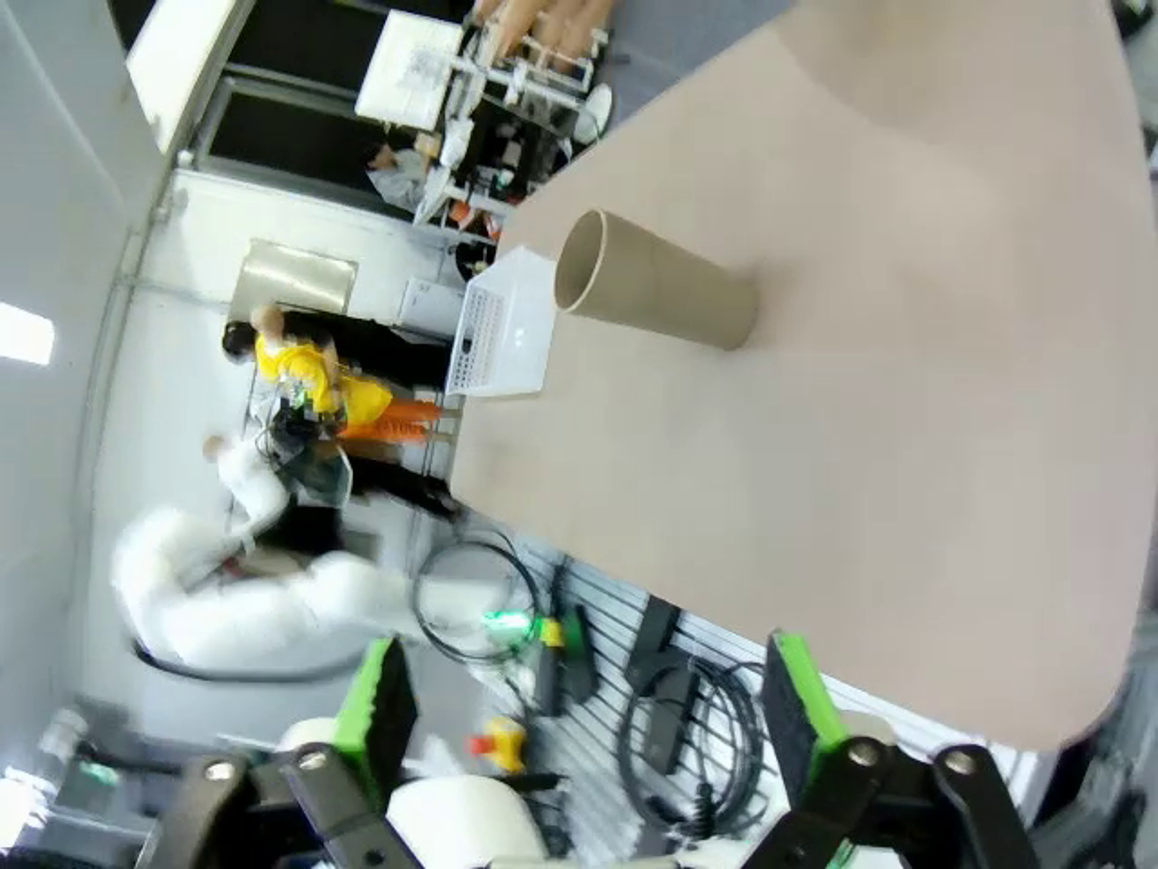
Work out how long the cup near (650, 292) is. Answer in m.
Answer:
0.171 m
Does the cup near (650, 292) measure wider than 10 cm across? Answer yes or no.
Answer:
no
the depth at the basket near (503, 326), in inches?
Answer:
43.8 in
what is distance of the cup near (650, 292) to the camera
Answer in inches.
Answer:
19.0 in
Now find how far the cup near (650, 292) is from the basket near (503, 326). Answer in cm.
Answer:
66.5 cm
